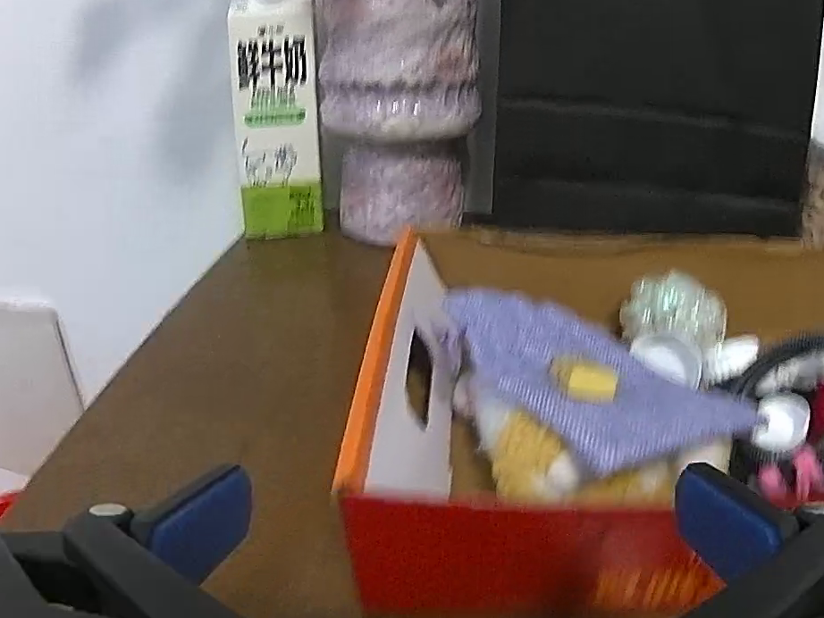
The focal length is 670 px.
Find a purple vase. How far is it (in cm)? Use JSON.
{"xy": [398, 71], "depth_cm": 48.1}
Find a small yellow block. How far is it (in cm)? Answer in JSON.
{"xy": [592, 382], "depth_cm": 27.0}
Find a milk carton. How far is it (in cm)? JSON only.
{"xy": [269, 19], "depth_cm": 49.9}
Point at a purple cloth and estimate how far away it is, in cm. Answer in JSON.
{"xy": [512, 333], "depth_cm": 32.6}
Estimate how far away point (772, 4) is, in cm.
43.6
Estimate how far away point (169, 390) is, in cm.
37.5
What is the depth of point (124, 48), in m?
0.616
